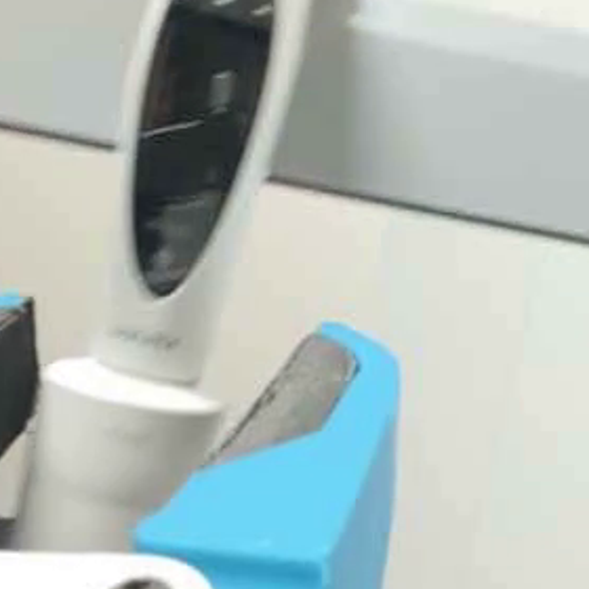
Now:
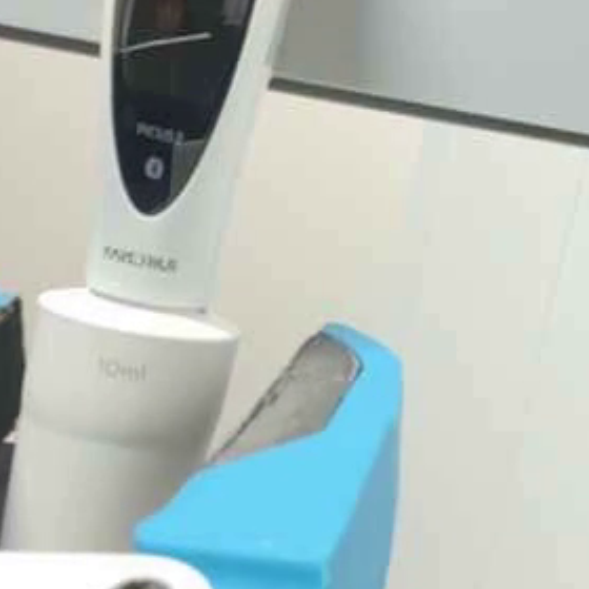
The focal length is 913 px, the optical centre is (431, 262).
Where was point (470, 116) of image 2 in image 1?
[440, 209]
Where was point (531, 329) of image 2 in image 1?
[488, 404]
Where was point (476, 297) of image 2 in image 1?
[436, 374]
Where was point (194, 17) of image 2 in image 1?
[206, 123]
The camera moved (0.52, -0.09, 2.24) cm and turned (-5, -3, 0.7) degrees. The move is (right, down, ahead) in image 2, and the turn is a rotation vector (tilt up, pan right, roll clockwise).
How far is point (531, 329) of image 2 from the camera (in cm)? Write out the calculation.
In image 1: (488, 404)
Lens distortion: small
With the camera's turn undone = (488, 404) rotated by (5, 3, -0.7) degrees = (537, 323)
Shift in x = 537 - 531 = 6 px, too small to triangulate
Depth by eye ~ 35.8 cm
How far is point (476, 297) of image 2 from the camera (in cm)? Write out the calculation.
In image 1: (436, 374)
Lens distortion: small
With the camera's turn undone = (436, 374) rotated by (5, 3, -0.7) degrees = (485, 294)
Shift in x = 485 - 476 = 9 px, too small to triangulate
Depth by eye ~ 40.0 cm
